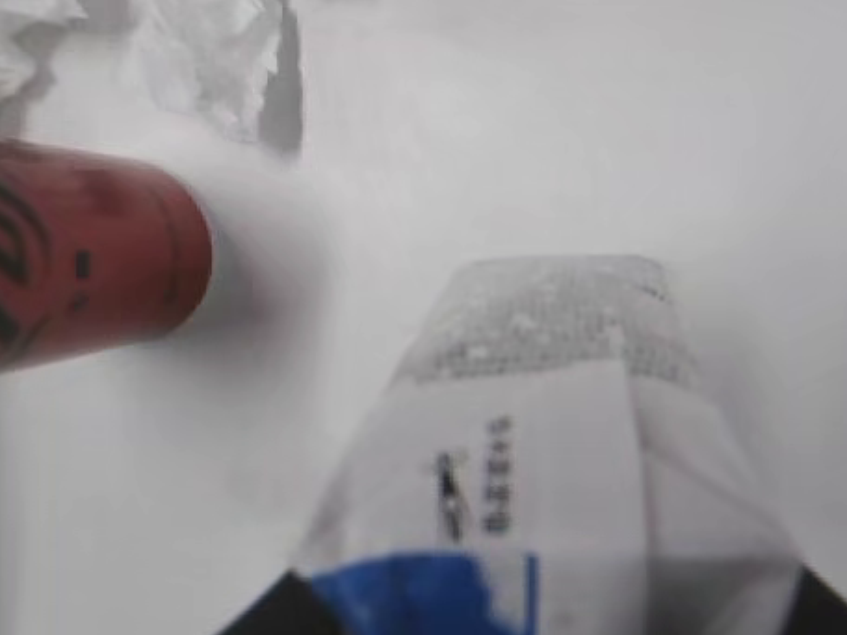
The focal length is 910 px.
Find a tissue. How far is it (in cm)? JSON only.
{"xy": [205, 39], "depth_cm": 25.5}
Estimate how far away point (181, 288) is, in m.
0.26
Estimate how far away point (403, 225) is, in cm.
27.9
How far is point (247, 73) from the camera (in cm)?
25.8
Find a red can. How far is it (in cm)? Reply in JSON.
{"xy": [80, 247], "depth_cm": 20.8}
